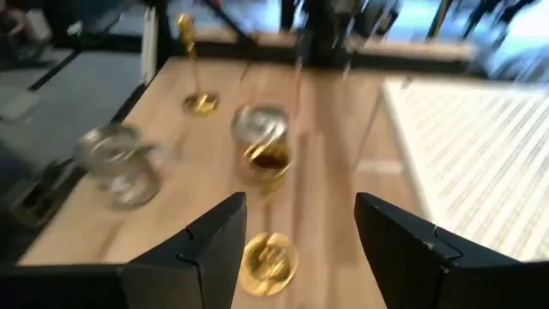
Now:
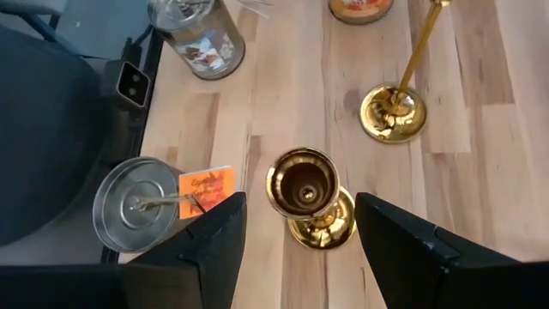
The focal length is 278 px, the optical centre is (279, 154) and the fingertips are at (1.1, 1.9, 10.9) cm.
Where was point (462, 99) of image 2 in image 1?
[324, 257]
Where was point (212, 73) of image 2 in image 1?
[121, 204]
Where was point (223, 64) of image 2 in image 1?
[133, 198]
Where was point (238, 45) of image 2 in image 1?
[152, 185]
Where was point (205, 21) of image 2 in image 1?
[127, 163]
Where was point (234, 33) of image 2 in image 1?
[151, 175]
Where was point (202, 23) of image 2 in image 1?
[124, 163]
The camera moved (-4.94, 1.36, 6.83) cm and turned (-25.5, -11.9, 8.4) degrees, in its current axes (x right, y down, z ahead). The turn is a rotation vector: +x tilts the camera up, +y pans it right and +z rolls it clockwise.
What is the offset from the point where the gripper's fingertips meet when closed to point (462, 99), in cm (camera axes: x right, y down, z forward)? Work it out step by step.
Match in image 1: (324, 257)
Lens distortion: small
With the camera's turn undone = (324, 257) rotated by (25.5, 11.9, -8.4) degrees = (388, 119)
Parallax in x = 388 - 462 = -74 px
Pixels from centre = 388 - 279 = 109 px
Depth = (focal length · move right - pixels from centre · move ahead) / parallax = (278 · (-4.94) - 109 · 6.83) / (-74) = (-1373.32 - 744.47) / (-74) = -2117.79 / (-74) = 28.6 cm
Right of the camera ≈ 19.1 cm
Down from the camera ≈ -5.7 cm
From the fingertips = (right, down, depth) - fingertips = (19.1, -5.7, 28.6) - (1.1, 1.9, 10.9) = (18.0, -7.6, 17.7) cm
Between the fingers? no
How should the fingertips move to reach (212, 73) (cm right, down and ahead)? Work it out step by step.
Match in image 1: (121, 204)
Lens distortion: small
With the camera's turn undone = (121, 204) rotated by (25.5, 11.9, -8.4) degrees = (189, 96)
Parallax in x = 189 - 212 = -23 px
Pixels from centre = 189 - 279 = -90 px
Depth = (focal length · move right - pixels from centre · move ahead) / parallax = (278 · (-4.94) - (-90) · 6.83) / (-23) = (-1373.32 - (-614.7)) / (-23) = -758.62 / (-23) = 33.0 cm
Right of the camera = (x - centre x) · depth / focal length = (212 - 279) · 33.0 / 278 = -8.0 cm
Down from the camera = (y - centre y) · depth / focal length = (73 - 154) · 33.0 / 278 = -9.6 cm
From the fingertips = (right, down, depth) - fingertips = (-8.0, -9.6, 33.0) - (1.1, 1.9, 10.9) = (-9.1, -11.5, 22.1) cm
Between the fingers? no
